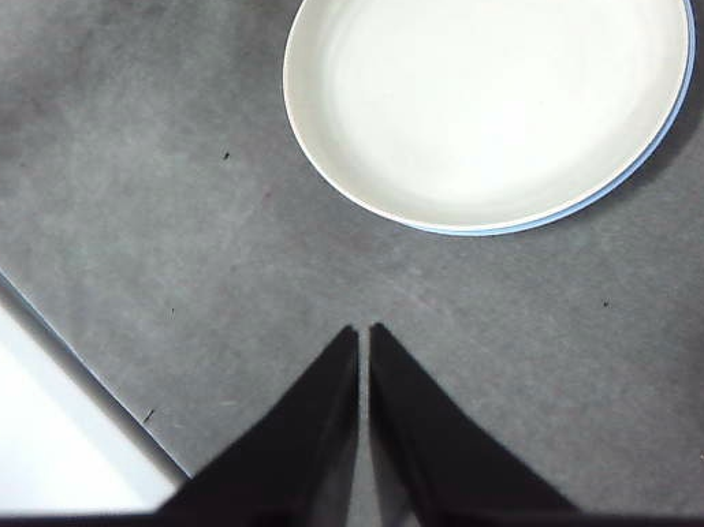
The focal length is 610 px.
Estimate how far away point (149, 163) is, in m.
0.406
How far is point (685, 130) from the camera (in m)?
0.299
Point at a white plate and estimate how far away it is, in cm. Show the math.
Location: (487, 56)
Edges: (285, 60), (693, 60)
Size in pixels = 693 - 285 = 408 px
Actual size: about 21.0 cm
Depth = focal length * actual size / size in pixels = 610 * 21.0 / 408 = 31.4 cm
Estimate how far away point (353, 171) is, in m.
0.333
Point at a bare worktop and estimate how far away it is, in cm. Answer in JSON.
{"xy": [104, 118], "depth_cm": 43.3}
